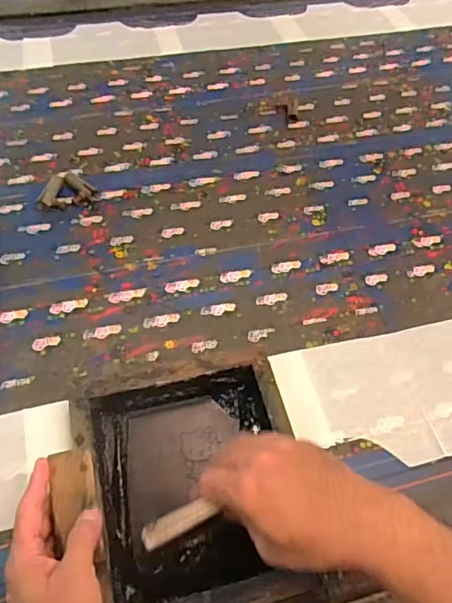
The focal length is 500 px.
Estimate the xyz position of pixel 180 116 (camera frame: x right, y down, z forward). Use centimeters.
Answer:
(-8.7, -35.0, 93.9)

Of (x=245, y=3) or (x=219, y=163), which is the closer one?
(x=219, y=163)

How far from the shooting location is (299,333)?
2.184 ft

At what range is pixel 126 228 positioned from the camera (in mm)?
761

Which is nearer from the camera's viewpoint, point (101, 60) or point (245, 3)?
point (101, 60)

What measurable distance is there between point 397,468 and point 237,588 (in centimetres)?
22.3

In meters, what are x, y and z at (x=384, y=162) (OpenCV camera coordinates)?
(0.282, -0.247, 0.884)

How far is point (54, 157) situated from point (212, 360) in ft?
1.631

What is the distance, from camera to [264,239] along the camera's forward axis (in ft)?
2.492

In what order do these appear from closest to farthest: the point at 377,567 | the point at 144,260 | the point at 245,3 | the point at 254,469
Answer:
the point at 377,567 < the point at 254,469 < the point at 144,260 < the point at 245,3

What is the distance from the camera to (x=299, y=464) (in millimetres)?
396

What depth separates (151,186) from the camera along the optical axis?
0.817 m

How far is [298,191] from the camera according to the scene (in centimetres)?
82.6

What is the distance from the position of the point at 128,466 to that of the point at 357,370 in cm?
29.6

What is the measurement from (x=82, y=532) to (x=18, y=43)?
1.034 meters

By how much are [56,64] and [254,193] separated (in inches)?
21.63

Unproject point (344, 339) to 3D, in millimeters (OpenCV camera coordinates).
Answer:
(155, 49, 661)

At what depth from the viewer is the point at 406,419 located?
0.597 m

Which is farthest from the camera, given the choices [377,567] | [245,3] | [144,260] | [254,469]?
[245,3]

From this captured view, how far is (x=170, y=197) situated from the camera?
0.807 metres

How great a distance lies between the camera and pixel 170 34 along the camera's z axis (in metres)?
1.139

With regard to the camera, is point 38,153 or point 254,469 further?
point 38,153

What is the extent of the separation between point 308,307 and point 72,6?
42.18 inches
